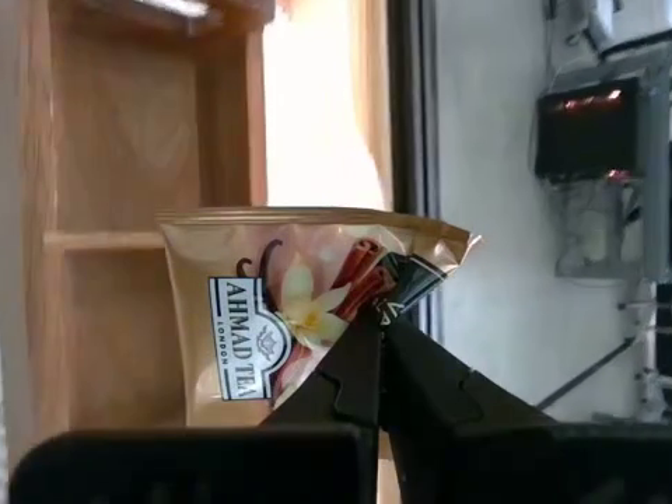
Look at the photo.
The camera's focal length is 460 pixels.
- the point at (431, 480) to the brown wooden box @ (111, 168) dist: 6 inches
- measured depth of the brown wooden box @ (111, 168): 7 inches
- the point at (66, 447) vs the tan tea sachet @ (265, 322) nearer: the point at (66, 447)
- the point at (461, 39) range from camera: 73 inches
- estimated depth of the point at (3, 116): 6 inches
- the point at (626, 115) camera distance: 83 inches
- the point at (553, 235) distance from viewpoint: 97 inches
